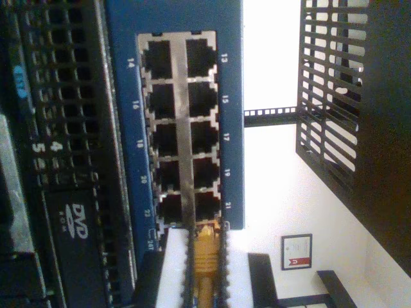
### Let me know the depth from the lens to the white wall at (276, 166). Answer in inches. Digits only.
134.2

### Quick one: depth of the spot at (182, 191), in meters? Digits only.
0.151

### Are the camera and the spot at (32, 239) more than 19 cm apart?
no

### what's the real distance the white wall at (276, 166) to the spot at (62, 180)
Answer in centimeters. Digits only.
333.8

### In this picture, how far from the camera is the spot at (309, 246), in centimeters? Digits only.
412.4

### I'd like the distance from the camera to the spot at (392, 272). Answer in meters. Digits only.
3.701

